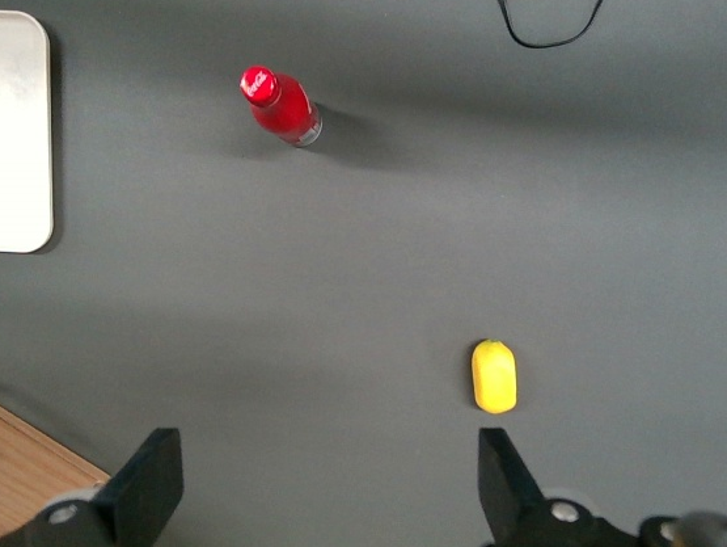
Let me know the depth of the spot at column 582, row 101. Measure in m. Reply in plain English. The camera sees the spot at column 582, row 101 at a depth of 0.553 metres.
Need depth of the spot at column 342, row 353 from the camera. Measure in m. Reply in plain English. Measured from the camera, the spot at column 342, row 353 is 0.600 metres away.
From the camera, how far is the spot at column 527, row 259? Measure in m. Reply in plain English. Measured from the camera, the spot at column 527, row 259 is 0.580 metres away.
